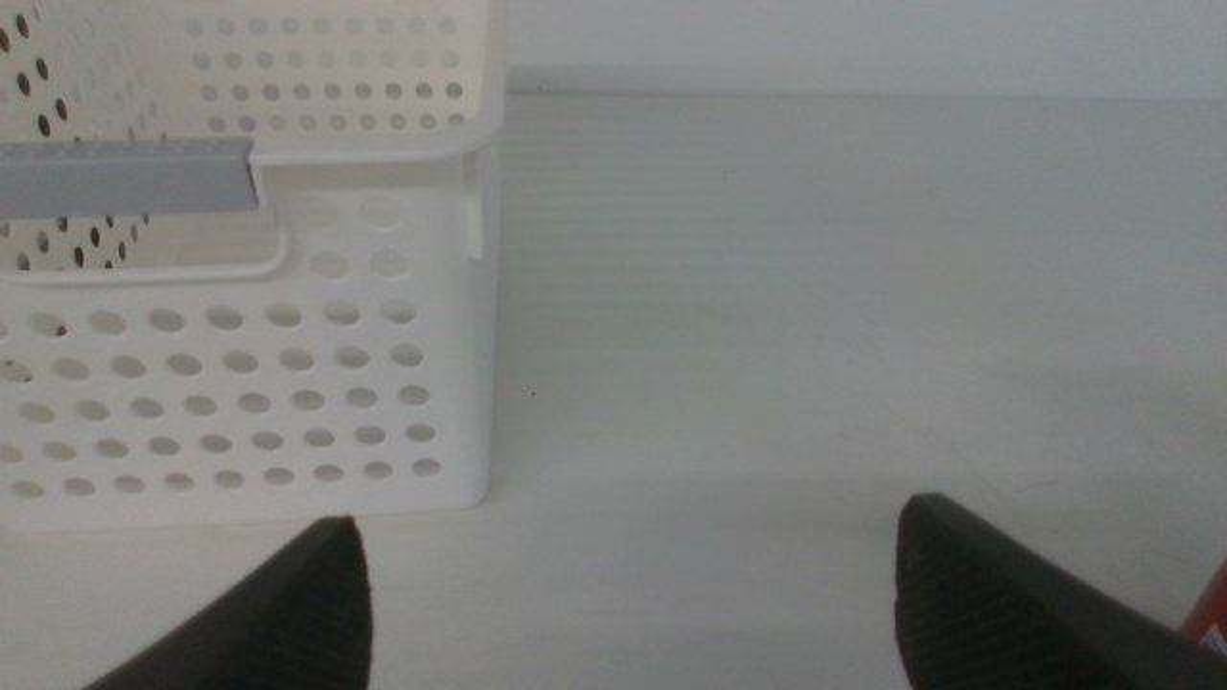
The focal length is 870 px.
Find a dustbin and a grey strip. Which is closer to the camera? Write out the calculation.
Dustbin: at (231, 401), depth ~ 25.9 cm
Grey strip: at (125, 179), depth ~ 19.7 cm
Comparison: 19.7 < 25.9
Closer to the camera: grey strip
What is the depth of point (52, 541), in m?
0.29
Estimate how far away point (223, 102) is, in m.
0.45
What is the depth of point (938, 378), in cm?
35.5
